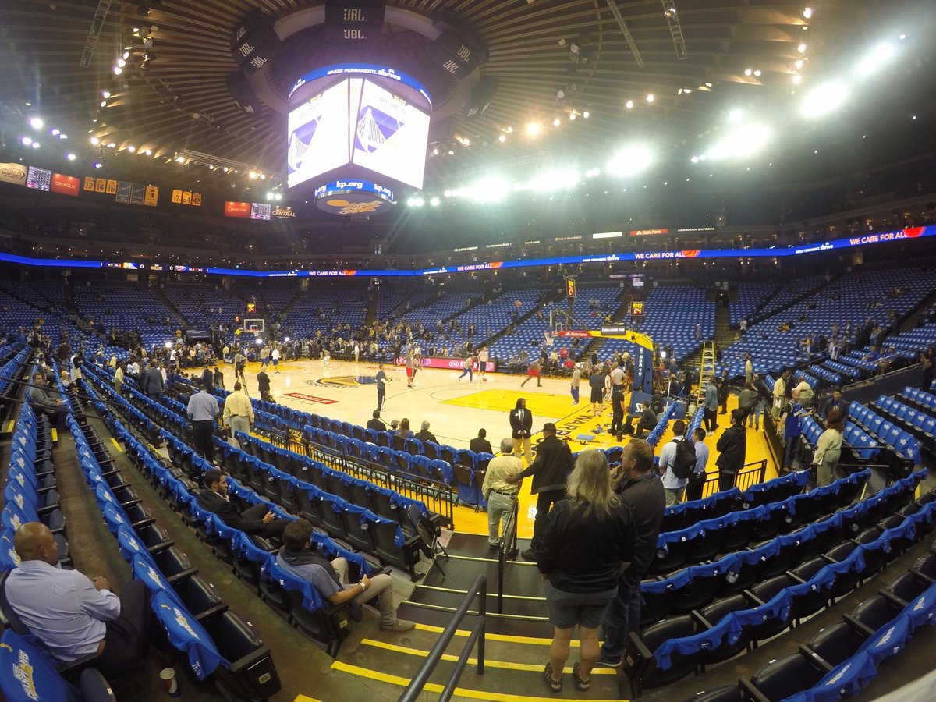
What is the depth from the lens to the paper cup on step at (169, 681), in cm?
260.9
